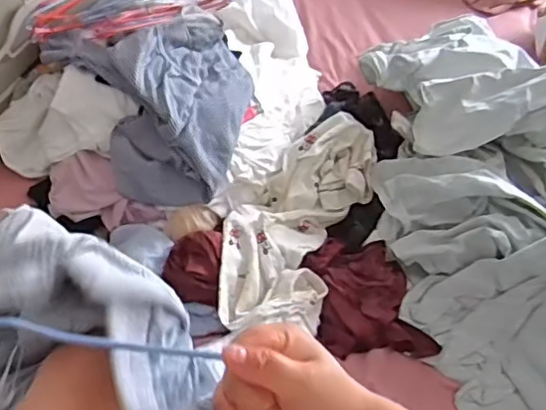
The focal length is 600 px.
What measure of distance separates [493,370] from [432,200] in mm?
307

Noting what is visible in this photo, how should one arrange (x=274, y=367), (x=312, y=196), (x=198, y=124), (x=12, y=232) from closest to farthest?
(x=274, y=367), (x=12, y=232), (x=198, y=124), (x=312, y=196)

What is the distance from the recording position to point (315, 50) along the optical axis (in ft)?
4.987

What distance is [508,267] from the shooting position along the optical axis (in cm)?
102.4

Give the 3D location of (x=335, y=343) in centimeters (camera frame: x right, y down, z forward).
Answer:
(10.5, 23.9, 102.6)

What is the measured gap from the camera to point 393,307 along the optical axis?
3.480 ft

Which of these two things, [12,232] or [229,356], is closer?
[229,356]

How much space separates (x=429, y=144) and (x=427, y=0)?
2.542ft

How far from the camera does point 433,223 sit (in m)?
1.098

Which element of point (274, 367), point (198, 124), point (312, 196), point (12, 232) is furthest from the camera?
point (312, 196)

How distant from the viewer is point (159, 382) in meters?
0.433

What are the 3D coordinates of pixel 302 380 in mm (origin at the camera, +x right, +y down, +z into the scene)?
(18, 113, 381)

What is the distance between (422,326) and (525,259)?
206 mm

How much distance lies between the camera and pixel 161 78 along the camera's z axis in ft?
3.386

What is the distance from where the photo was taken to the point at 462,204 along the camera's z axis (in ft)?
3.503

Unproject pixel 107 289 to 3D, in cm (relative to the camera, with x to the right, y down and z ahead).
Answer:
(-11.8, 6.0, 41.5)

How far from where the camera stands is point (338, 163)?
1212 millimetres

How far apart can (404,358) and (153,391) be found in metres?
0.685

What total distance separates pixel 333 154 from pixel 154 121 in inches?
14.59

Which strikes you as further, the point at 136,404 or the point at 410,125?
the point at 410,125

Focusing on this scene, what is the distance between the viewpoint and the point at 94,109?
1.033 meters

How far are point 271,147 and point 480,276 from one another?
1.464 ft

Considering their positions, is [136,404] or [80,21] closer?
[136,404]
